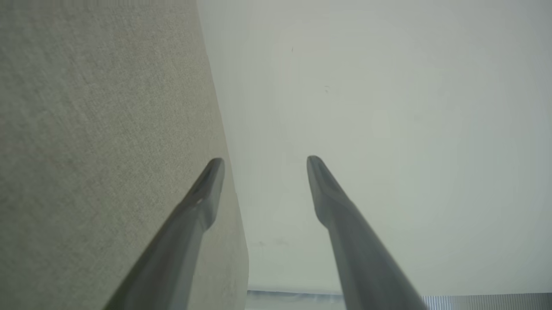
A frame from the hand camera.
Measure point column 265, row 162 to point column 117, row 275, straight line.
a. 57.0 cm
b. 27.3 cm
a. 57.0 cm
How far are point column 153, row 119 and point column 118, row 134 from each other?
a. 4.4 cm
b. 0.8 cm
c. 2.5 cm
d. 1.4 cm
a. 4.4 cm
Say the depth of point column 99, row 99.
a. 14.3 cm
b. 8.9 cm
a. 14.3 cm
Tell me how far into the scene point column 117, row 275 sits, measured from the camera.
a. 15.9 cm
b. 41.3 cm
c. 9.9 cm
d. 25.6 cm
a. 15.9 cm
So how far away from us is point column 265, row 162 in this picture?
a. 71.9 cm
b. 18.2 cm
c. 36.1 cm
a. 71.9 cm
